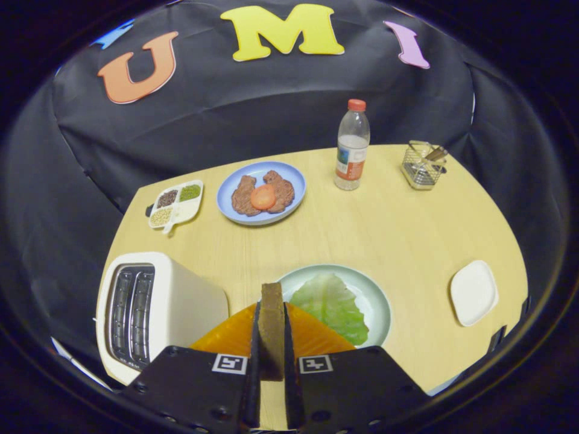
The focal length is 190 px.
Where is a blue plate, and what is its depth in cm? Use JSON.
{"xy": [255, 169], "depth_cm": 49.4}
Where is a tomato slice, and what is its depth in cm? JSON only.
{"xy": [263, 194], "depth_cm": 41.9}
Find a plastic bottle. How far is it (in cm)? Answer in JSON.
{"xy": [354, 124], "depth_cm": 28.8}
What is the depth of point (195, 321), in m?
0.17
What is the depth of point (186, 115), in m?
0.49
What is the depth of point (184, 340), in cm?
13.7
